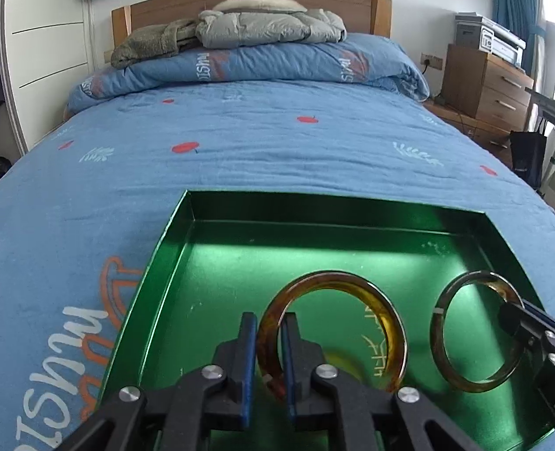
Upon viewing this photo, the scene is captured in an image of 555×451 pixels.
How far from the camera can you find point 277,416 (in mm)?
118

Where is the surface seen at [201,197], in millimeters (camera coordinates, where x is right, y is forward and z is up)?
(-66, 229, 25)

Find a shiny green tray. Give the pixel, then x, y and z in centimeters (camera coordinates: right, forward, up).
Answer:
[228,260], at (-3.8, 20.8, -2.7)

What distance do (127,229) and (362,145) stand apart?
0.368 metres

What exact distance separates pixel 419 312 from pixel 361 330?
0.052m

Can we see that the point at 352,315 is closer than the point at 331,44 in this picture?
Yes

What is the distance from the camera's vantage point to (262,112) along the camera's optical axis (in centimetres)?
54.9

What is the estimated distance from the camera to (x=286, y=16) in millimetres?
844

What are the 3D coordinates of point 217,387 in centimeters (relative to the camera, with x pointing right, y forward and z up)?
(-1.7, 6.5, -4.6)

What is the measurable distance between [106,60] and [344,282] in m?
1.913

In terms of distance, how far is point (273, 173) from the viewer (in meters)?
0.327

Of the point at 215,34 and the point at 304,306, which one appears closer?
the point at 304,306

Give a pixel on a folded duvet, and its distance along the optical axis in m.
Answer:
[255,62], 0.885 m

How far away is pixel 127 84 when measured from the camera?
86.3cm

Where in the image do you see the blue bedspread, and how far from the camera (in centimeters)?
(273, 150), 38.2 centimeters

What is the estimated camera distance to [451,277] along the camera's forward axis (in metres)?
0.199

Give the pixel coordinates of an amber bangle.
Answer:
(387, 317)

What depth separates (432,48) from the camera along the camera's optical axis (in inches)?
48.90

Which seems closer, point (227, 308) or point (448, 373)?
point (448, 373)

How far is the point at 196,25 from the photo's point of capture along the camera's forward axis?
843mm

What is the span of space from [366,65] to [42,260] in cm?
115.9
